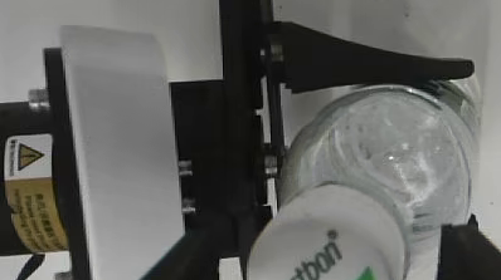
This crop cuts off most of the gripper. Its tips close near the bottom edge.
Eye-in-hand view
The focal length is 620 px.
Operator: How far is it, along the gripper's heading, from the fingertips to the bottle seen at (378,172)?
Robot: 53 millimetres
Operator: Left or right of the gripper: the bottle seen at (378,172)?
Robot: Right
